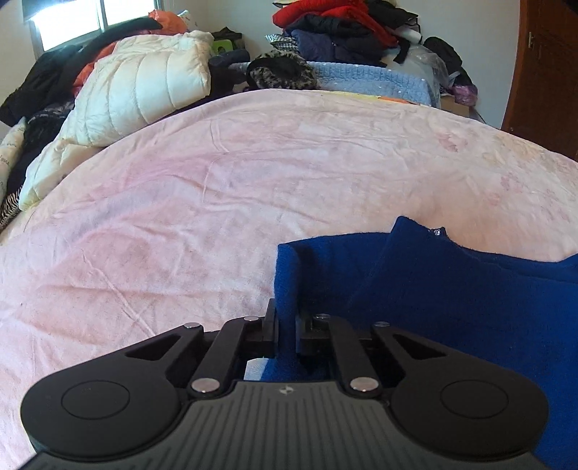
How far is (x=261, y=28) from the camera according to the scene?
1758mm

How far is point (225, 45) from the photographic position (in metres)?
1.675

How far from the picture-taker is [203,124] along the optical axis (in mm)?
340

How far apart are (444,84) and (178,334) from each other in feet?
6.005

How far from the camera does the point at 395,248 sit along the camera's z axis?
165 millimetres

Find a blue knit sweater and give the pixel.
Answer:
(451, 300)

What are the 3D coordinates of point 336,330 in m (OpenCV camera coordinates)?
(0.018, 0.032, 0.092)

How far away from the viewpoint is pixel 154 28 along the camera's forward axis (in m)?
0.474

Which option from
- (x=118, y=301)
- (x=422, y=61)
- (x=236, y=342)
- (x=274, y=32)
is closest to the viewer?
(x=236, y=342)

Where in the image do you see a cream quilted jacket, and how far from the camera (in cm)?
(144, 86), 36.0 cm

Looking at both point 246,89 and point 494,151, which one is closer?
point 494,151

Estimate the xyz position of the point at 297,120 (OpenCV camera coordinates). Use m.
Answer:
(0.015, -0.159, 0.336)

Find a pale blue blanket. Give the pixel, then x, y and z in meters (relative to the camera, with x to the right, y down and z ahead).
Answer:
(375, 81), at (0.223, -0.393, 0.564)

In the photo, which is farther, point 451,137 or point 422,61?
point 422,61

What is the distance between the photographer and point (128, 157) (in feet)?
1.022

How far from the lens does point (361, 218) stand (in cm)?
20.5

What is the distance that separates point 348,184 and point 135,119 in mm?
384

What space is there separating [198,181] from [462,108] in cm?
180.6

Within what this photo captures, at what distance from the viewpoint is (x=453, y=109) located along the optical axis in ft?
4.339

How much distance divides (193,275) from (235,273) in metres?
0.030
